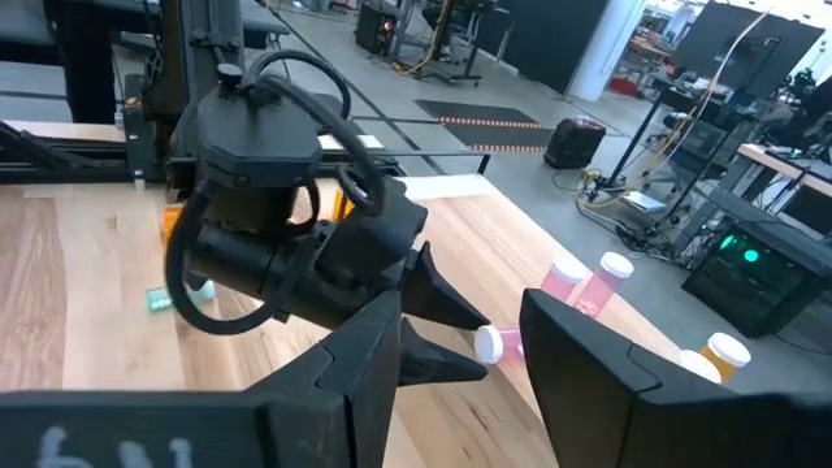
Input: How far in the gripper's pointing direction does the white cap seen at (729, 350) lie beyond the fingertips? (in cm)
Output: I'd say 16.1 cm.
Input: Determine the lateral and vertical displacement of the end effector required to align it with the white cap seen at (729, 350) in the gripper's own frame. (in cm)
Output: The in-plane displacement from the gripper axis to the white cap seen at (729, 350) amounts to 21.4 cm to the right and 12.9 cm down.
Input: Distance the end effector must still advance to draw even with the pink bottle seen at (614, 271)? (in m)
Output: Looks like 0.227 m.
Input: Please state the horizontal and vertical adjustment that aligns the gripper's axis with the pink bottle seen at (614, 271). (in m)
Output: Move the gripper 0.152 m to the right and 0.096 m down.
